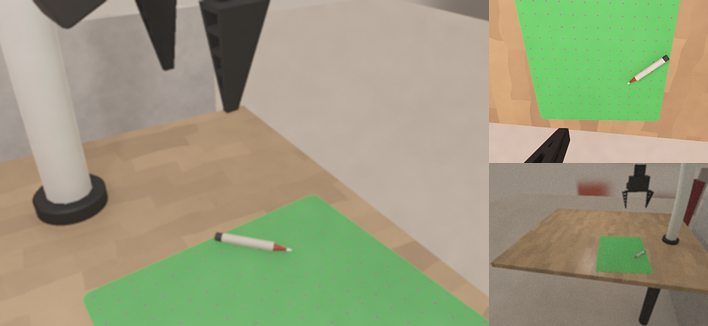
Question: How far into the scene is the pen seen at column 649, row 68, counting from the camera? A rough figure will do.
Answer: ~30 cm.

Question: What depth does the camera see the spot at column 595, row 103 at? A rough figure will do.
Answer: ~37 cm.

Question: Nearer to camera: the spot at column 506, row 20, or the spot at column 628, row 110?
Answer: The spot at column 506, row 20.

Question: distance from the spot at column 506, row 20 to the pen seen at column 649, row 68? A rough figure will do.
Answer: ~25 cm.

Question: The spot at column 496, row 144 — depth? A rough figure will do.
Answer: ~191 cm.

